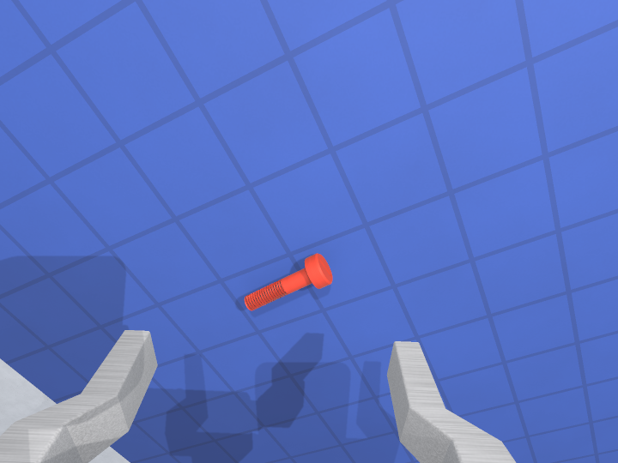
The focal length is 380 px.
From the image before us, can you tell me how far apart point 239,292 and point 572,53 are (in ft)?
0.546

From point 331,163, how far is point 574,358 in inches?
6.88

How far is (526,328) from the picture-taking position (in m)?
0.198

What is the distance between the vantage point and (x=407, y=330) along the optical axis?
20.0cm

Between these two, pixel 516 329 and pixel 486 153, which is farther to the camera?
pixel 516 329

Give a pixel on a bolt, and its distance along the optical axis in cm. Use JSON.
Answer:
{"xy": [293, 282], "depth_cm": 17.2}

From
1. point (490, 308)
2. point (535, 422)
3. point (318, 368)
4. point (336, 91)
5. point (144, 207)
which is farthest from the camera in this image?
point (535, 422)

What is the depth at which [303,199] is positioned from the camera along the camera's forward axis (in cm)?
16.3

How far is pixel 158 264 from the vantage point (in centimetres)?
18.2

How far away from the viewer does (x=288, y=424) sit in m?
0.245

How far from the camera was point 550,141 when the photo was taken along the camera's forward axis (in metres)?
0.148

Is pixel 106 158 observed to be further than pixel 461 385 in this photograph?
No

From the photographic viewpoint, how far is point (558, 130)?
0.479 ft

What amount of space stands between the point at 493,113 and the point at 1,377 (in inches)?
79.64

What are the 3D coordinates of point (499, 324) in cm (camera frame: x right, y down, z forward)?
(9.8, 4.8, 19.7)

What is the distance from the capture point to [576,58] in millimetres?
133

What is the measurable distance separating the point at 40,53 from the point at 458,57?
0.485 ft

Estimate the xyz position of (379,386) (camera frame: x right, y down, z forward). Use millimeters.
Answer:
(41, 90, 223)
